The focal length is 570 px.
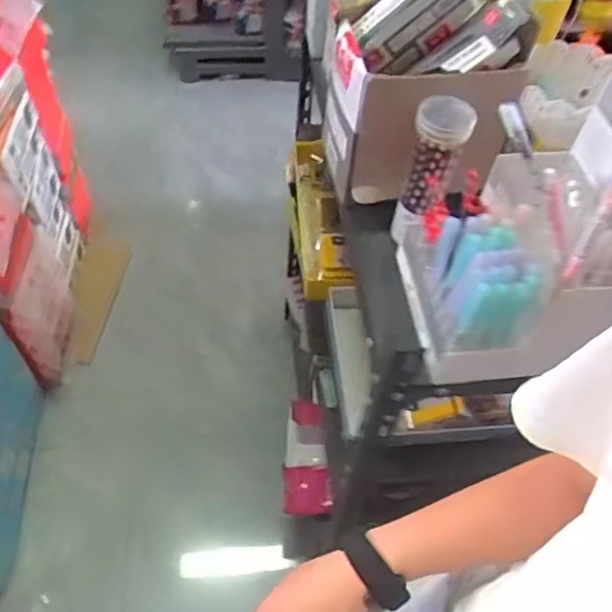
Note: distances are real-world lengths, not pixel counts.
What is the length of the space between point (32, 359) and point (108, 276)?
61.6 centimetres

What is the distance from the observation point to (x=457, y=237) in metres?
0.518

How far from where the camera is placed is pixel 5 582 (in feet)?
3.982

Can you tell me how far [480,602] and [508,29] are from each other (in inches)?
21.44

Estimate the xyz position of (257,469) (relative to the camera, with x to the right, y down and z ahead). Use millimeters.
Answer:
(-120, 407, 1420)

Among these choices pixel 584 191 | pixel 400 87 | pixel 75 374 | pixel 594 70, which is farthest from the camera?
pixel 75 374

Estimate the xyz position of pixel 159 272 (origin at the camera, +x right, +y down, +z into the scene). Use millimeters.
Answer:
(-438, -101, 1709)

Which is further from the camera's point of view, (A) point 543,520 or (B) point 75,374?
(B) point 75,374

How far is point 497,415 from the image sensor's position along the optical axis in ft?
2.607

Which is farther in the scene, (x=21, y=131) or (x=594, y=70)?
(x=21, y=131)

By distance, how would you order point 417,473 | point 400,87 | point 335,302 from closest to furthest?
point 400,87, point 417,473, point 335,302

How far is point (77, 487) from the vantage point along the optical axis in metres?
1.535

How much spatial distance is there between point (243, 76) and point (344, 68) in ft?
5.834

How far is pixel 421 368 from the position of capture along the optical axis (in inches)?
22.54

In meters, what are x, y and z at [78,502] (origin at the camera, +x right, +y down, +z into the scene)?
(-0.610, 0.527, 1.532)

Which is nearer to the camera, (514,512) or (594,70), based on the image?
(514,512)

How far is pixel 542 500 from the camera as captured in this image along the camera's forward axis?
1.455 ft

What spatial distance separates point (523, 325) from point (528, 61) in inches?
11.46

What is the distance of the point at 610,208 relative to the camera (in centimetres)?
42.3

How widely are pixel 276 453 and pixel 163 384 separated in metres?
0.413

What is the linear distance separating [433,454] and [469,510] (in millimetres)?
348

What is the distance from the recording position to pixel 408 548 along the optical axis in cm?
45.3

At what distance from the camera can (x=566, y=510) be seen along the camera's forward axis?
0.433 meters
